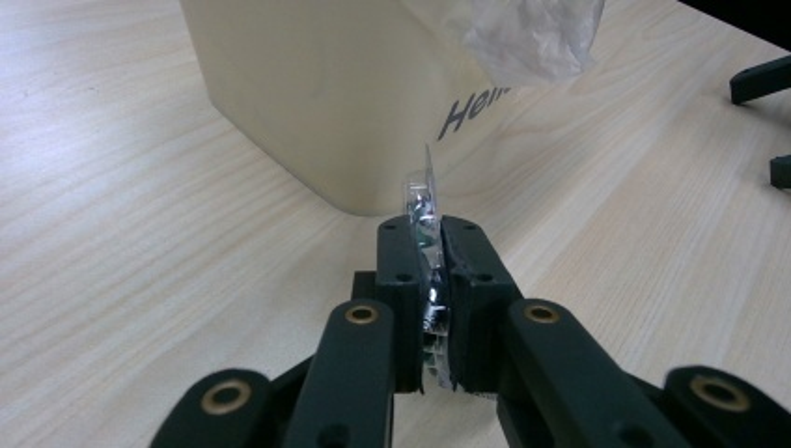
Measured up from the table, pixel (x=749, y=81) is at 2.2 cm.
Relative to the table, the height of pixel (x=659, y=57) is 0.0 cm.
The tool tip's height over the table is 6.5 cm.
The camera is 15.8 cm above the table.
